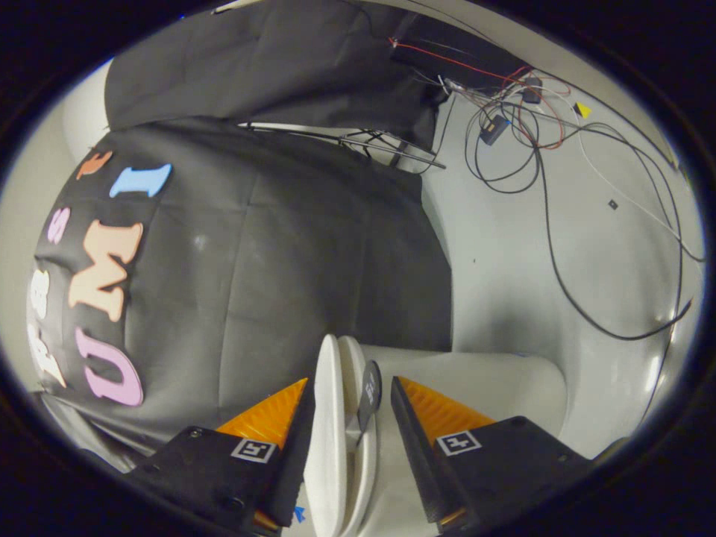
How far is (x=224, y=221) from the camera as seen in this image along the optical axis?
1.853 feet

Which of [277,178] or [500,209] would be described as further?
[277,178]

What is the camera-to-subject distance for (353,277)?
1.987 feet

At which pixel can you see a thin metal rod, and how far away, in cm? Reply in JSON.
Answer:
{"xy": [348, 138], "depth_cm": 94.8}

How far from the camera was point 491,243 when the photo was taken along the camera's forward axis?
1.638 ft

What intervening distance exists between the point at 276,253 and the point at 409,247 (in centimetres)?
36.5

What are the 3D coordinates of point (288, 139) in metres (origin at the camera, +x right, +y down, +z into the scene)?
(-0.255, -0.550, 0.737)

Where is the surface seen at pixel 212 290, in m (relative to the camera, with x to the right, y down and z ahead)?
(-0.362, 0.061, 0.516)

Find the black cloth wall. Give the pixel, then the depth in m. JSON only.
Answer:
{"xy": [289, 253], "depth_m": 0.577}

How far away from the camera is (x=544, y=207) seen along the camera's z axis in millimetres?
337

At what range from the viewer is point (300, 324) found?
21.25 inches

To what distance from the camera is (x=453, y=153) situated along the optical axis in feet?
2.280

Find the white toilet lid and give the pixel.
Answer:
[328, 418]

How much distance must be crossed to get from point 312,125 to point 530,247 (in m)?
1.015

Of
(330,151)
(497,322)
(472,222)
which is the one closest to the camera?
(497,322)

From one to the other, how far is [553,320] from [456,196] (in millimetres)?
516

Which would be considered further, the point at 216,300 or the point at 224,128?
the point at 224,128

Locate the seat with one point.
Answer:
(364,462)

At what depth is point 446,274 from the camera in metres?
0.672

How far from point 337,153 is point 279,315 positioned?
2.179 ft

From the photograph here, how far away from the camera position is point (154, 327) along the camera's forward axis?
46.2 centimetres
